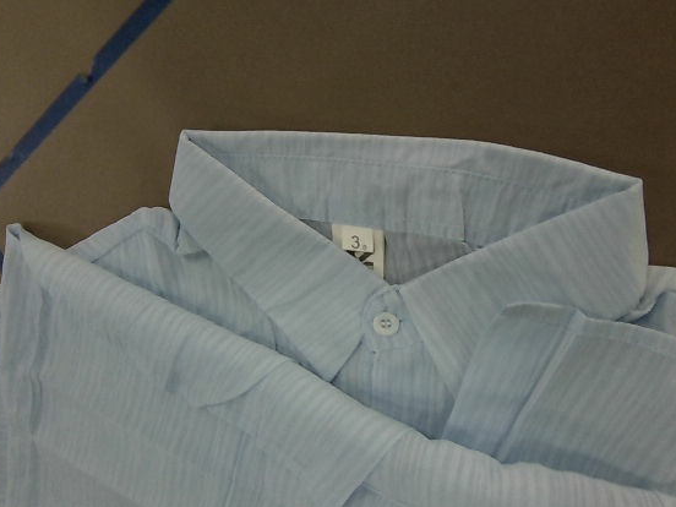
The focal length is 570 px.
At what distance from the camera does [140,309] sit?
0.300m

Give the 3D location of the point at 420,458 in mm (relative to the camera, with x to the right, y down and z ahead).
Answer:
(38, 93, 258)

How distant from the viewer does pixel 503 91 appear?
0.224m

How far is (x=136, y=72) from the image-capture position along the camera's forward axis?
0.277 m

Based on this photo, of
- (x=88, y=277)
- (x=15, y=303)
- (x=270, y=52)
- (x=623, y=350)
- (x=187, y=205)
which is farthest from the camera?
(x=15, y=303)

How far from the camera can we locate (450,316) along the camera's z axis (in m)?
0.247

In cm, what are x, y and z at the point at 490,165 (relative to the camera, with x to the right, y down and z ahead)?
(6.2, -3.6, 22.9)

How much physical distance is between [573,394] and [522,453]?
36 mm

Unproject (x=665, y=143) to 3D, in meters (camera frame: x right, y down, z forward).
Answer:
(0.123, -0.041, 0.208)

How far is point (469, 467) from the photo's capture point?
0.252m

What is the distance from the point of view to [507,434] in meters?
0.249

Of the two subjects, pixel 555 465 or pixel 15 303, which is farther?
pixel 15 303

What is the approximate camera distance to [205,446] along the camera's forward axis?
0.304 meters

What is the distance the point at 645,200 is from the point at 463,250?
73mm

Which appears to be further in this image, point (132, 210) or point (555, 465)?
point (132, 210)

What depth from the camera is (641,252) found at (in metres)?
0.217

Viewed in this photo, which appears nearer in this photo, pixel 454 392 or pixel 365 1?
pixel 365 1

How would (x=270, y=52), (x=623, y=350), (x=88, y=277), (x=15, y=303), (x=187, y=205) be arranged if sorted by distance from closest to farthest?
(x=623, y=350) → (x=270, y=52) → (x=187, y=205) → (x=88, y=277) → (x=15, y=303)

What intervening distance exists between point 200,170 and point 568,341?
18.4 centimetres

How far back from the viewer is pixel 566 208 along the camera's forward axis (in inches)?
8.82

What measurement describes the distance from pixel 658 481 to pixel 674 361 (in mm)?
53

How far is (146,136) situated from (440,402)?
19.2cm

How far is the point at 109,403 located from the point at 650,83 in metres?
0.311
